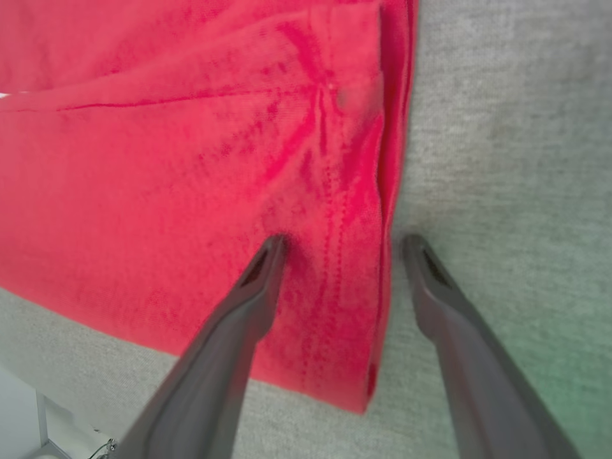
Along the viewing axis, the point at (415, 331) lies beyond the point at (610, 134) by 3 cm.
Seen from the camera, the point at (439, 138) lies at a depth of 8 cm.
The point at (407, 387) appears at a camera distance of 10 cm.
From the camera's viewpoint, the closer of the point at (248, 16) and the point at (440, 349) is the point at (440, 349).
